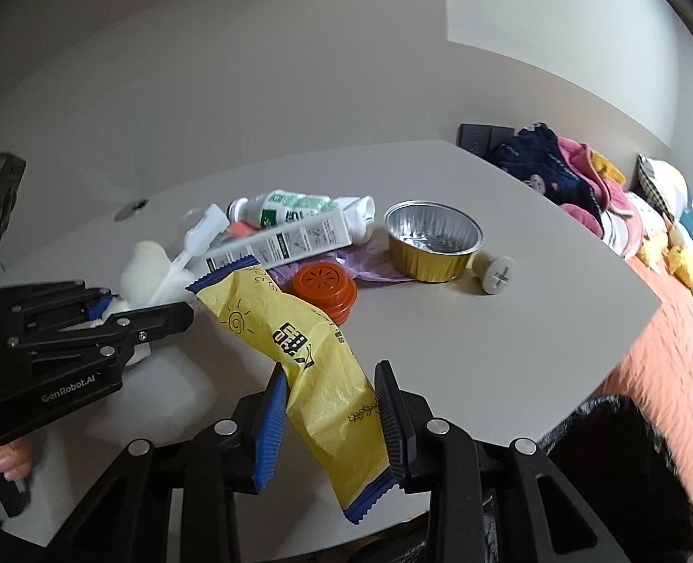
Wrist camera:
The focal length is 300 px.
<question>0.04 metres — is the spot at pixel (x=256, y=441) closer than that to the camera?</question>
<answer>no</answer>
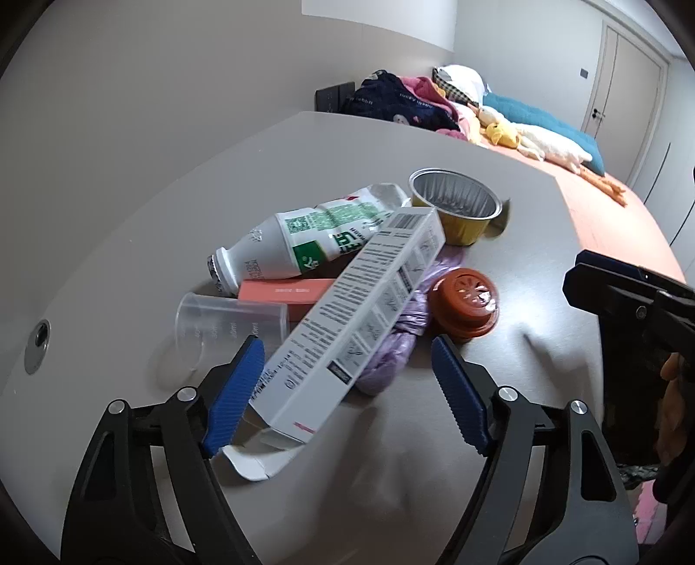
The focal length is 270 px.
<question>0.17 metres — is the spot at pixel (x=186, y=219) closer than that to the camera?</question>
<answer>no</answer>
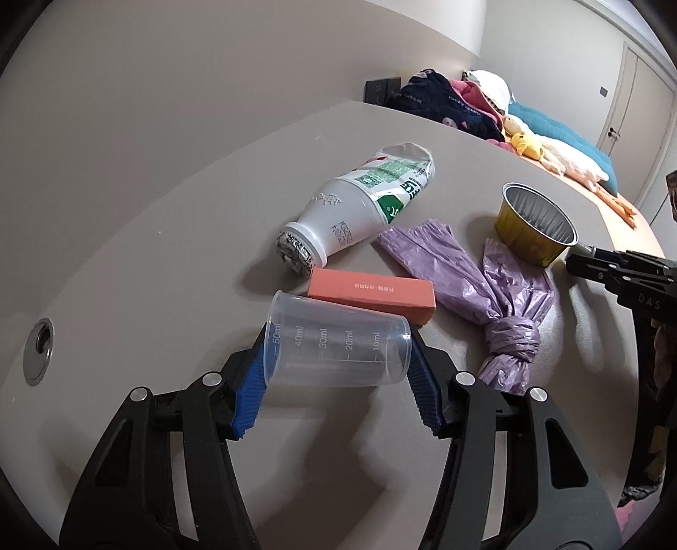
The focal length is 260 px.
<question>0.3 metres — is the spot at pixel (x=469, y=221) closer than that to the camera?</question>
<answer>yes</answer>
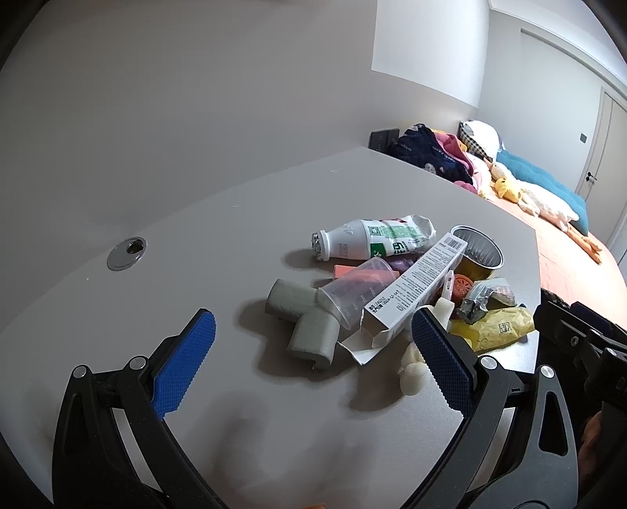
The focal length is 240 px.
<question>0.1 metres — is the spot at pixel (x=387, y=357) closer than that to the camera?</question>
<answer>no</answer>
